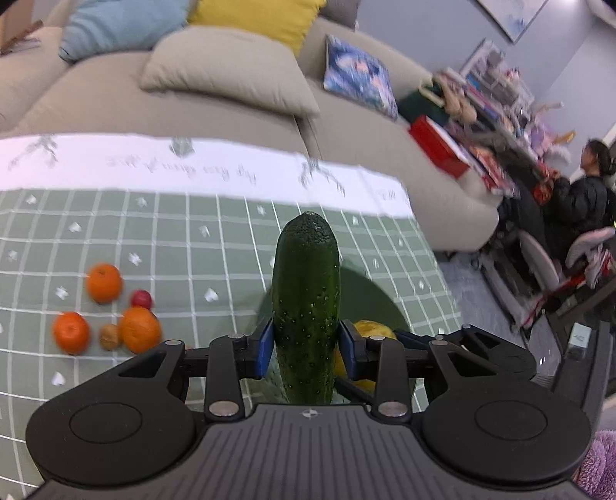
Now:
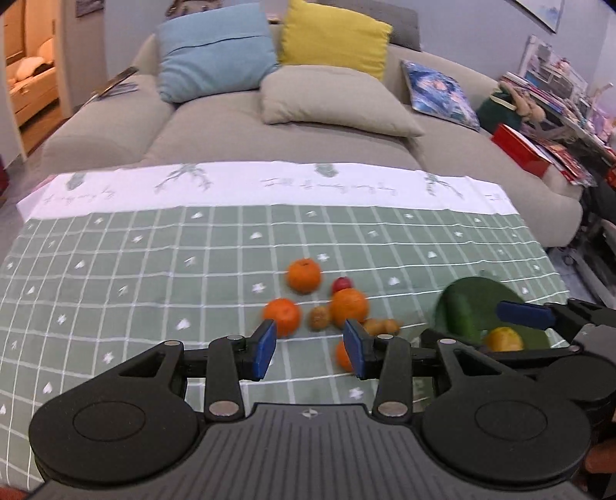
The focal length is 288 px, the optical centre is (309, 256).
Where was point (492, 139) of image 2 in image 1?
[409, 131]
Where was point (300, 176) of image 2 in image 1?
[150, 155]
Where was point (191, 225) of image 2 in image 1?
[23, 212]
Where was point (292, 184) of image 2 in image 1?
[135, 164]
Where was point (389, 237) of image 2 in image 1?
[222, 238]
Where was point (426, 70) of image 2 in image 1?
[352, 49]
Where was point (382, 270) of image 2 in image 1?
[199, 281]
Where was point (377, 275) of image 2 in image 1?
[191, 288]
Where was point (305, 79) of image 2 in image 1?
[200, 42]
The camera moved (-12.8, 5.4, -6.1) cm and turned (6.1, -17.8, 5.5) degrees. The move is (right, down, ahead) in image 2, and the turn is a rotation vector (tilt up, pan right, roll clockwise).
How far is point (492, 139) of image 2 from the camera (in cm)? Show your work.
Match in image 1: (409, 131)
Lens distortion: too large to triangulate
Depth by eye ≈ 97.2 cm
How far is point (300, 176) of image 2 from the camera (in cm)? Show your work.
Match in image 1: (150, 155)
Lens distortion: too large to triangulate
Depth by eye ≈ 55.9 cm
